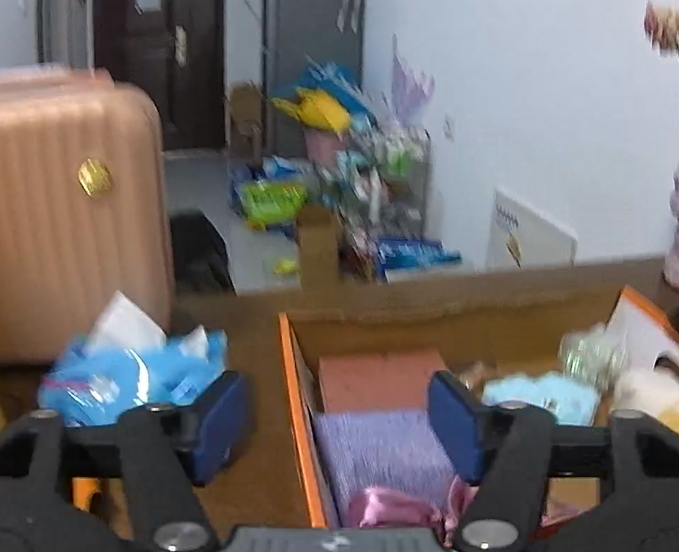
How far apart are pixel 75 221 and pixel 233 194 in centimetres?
280.0

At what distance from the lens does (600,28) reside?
1004 mm

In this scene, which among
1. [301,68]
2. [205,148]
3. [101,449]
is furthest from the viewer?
[205,148]

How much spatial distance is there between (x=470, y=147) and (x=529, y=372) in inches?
54.34

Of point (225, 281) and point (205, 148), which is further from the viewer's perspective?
point (205, 148)

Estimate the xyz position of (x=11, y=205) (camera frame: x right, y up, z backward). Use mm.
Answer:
(-255, 52, -353)

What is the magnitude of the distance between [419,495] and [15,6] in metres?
3.08

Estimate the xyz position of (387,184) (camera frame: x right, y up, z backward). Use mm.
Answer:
(193, 363, -2078)

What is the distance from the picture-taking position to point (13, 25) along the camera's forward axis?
2.22 metres

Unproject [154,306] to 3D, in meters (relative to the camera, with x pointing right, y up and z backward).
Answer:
(-0.156, -0.026, -0.428)

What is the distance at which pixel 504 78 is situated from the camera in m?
1.45

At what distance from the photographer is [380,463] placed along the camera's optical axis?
1.000 feet

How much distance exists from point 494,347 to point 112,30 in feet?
14.73

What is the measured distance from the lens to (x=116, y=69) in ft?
13.05

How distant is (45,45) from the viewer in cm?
292.8

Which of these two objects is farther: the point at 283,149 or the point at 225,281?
the point at 283,149

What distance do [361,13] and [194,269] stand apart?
2.19 m

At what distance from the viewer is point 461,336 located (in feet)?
1.44

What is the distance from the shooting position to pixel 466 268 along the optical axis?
5.724ft

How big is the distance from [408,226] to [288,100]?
1.10 m

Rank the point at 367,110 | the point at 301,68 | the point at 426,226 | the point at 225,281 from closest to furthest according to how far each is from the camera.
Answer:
the point at 225,281 < the point at 426,226 < the point at 367,110 < the point at 301,68

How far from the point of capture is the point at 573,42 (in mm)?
1106

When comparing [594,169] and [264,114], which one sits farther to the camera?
[264,114]
